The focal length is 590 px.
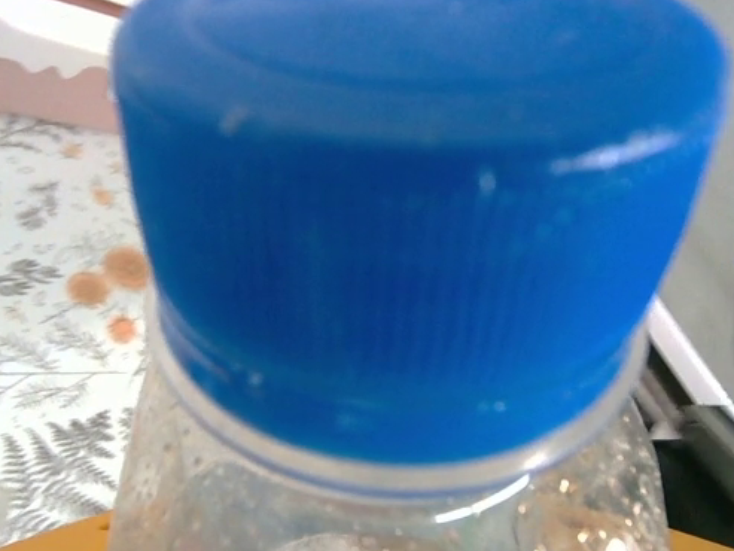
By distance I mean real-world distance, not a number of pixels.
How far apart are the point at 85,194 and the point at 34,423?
0.192m

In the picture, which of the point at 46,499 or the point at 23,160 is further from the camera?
the point at 23,160

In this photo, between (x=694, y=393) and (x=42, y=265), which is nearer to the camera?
(x=42, y=265)

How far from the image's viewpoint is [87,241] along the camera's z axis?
43.8 centimetres

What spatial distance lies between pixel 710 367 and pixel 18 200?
0.649 m

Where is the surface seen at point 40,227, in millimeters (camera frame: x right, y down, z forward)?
(-239, -36, 418)

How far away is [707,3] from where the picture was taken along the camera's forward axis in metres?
0.526

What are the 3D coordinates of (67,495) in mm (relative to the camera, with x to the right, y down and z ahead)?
(-182, 134, 341)

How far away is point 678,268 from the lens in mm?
594

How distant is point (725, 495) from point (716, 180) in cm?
49.8

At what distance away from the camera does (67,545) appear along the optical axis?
0.070m

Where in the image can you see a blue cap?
(420,228)

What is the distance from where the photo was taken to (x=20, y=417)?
34.5 centimetres

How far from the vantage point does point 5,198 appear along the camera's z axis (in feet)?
1.348

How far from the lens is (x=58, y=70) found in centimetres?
42.4

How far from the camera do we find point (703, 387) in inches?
23.40

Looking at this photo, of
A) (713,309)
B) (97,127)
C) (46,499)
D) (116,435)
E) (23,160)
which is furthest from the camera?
(713,309)

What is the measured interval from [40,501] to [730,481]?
348 mm
